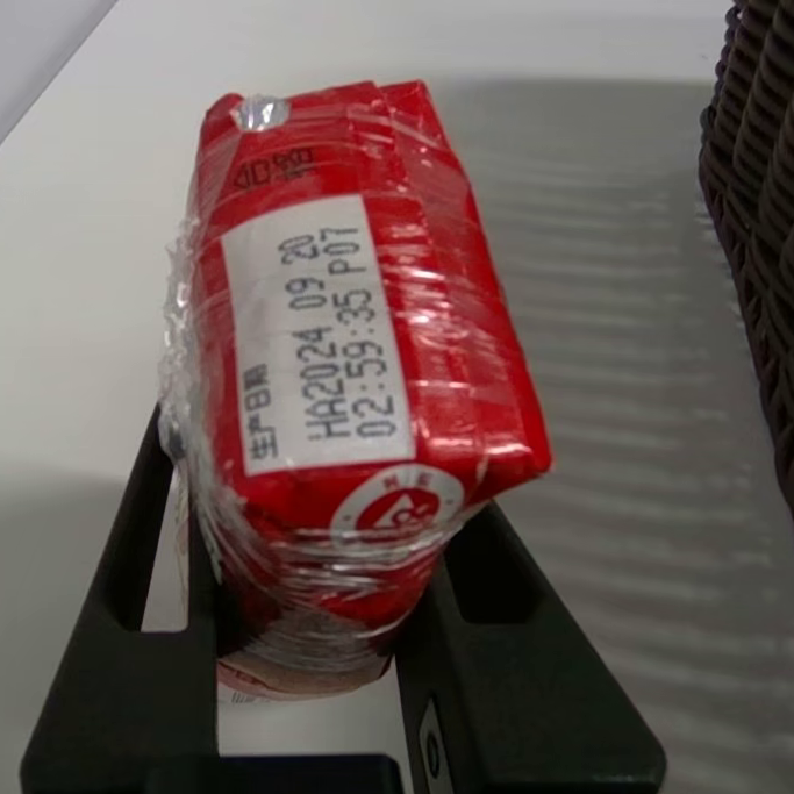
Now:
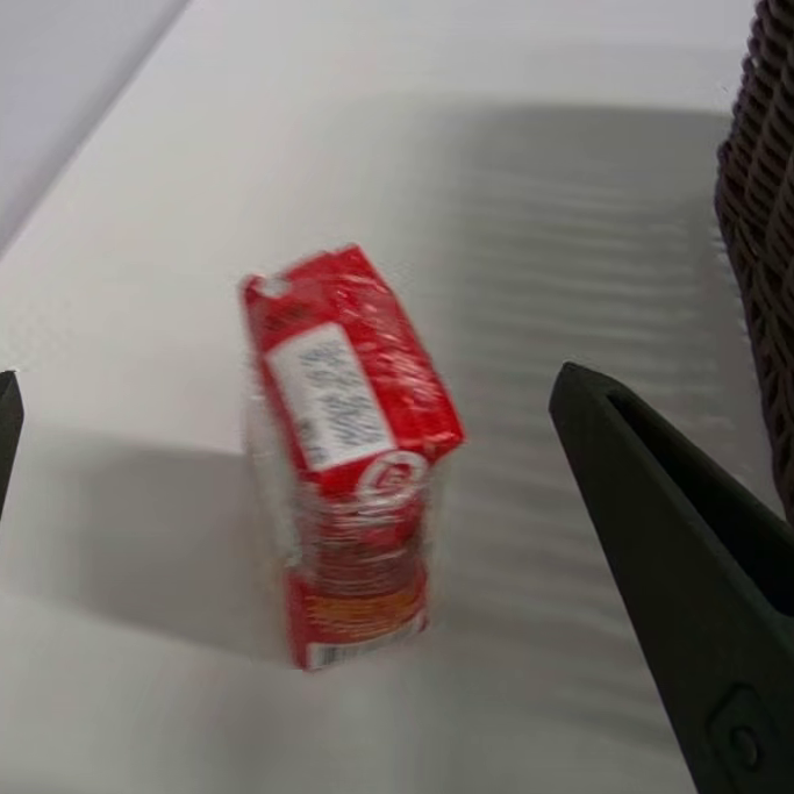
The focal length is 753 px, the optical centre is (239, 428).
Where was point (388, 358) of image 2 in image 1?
moved
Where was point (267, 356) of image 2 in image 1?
moved
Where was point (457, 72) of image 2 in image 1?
[418, 46]
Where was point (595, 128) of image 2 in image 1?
[568, 100]
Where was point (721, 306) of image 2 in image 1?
[711, 287]
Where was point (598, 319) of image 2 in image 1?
[575, 305]
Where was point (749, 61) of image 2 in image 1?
[734, 13]
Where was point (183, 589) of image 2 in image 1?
hidden
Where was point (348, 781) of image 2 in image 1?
out of view
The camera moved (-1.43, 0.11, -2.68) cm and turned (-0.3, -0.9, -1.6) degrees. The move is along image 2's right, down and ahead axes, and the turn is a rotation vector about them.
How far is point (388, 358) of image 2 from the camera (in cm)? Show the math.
Match in image 1: it moved, so can't triangulate
Estimated depth ≈ 12.4 cm
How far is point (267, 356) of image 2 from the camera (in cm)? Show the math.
Match in image 1: it moved, so can't triangulate
Estimated depth ≈ 13.0 cm
